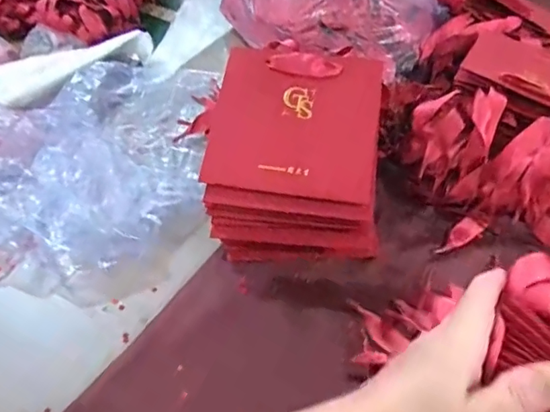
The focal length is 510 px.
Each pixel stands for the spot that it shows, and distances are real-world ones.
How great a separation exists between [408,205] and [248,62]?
208 millimetres

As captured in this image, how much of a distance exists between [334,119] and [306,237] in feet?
0.345

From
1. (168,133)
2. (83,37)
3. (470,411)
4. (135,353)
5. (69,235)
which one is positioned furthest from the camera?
(83,37)

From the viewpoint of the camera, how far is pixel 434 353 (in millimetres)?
269

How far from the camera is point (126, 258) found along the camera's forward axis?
0.461 m

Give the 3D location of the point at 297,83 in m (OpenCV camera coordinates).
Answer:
(0.020, -0.108, 0.452)

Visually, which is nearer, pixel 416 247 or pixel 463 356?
pixel 463 356

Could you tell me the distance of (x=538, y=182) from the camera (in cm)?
44.8

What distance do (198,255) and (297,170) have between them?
12.6cm

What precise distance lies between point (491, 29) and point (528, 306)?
413 mm

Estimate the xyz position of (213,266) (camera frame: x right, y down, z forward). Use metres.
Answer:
(-0.054, 0.053, 0.458)

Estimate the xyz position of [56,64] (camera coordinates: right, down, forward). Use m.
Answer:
(-0.328, -0.212, 0.789)

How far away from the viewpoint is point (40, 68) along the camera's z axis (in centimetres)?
78.2

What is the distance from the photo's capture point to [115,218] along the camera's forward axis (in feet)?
1.516

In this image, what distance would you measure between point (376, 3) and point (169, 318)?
38.5cm

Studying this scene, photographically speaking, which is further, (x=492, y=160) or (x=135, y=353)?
(x=492, y=160)

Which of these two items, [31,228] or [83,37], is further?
[83,37]

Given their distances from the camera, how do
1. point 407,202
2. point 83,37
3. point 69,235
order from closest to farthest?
point 69,235, point 407,202, point 83,37

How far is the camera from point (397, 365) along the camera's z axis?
0.276m

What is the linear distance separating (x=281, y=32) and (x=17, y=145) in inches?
11.57

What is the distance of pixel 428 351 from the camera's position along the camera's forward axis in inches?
10.66

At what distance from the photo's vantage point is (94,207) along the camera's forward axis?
45.8 cm

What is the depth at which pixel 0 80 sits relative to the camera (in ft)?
2.509
